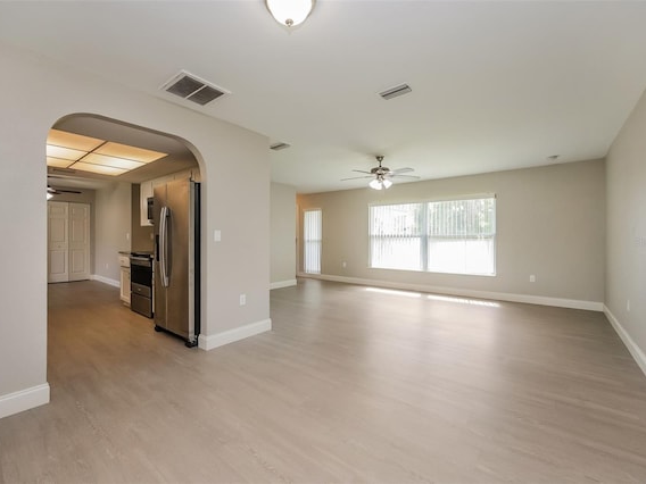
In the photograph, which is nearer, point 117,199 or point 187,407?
point 187,407

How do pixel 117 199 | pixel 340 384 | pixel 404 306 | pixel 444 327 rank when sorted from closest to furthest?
pixel 340 384, pixel 444 327, pixel 404 306, pixel 117 199

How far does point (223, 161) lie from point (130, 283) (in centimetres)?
329

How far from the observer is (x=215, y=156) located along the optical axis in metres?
3.40

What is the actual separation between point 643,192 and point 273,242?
6.44 m

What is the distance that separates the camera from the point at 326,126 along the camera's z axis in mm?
3708

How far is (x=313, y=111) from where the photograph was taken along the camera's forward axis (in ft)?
10.8

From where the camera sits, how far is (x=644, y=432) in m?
2.03

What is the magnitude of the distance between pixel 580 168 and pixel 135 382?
7.34m

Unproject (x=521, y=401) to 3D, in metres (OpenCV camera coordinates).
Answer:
(1.52, 1.23, 2.38)

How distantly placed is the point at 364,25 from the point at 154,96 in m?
2.08

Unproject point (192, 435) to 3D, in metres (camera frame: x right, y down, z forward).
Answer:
(-0.83, 1.24, 1.89)

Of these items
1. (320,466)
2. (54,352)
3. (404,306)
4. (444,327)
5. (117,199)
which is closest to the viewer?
(320,466)

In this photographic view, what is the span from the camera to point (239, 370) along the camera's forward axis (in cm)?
283

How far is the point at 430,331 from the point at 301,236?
608 centimetres

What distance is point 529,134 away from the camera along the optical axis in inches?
162

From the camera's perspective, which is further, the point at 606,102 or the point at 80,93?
the point at 606,102

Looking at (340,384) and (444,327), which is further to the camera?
(444,327)

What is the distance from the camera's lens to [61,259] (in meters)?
7.90

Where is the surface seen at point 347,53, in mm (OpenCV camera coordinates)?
(177, -1402, 2251)

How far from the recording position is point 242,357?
3.15 metres

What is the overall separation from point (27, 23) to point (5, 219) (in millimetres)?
1310

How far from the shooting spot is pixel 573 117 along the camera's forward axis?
355 centimetres
